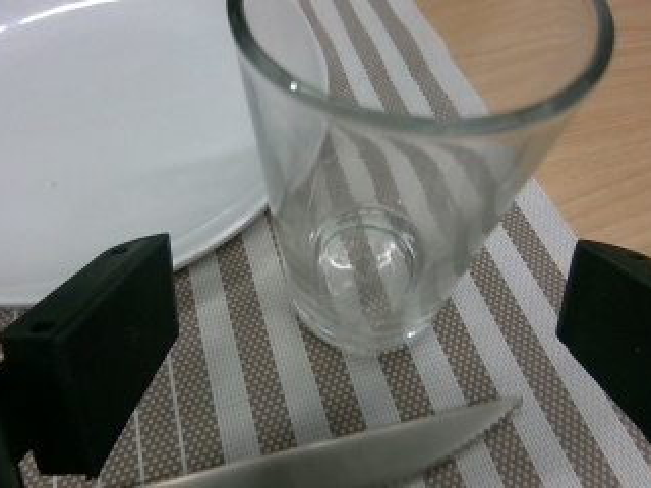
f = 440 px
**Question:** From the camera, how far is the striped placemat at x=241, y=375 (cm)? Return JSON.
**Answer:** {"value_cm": 15.0}

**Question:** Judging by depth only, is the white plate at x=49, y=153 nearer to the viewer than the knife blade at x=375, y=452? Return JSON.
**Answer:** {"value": false}

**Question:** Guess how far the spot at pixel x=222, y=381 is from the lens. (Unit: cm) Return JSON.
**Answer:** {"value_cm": 14.9}

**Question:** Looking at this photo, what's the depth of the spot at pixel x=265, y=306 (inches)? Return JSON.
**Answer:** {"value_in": 6.4}

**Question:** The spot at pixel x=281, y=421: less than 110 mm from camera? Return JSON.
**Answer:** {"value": false}

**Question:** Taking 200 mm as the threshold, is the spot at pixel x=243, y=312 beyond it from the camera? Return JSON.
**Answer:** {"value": false}

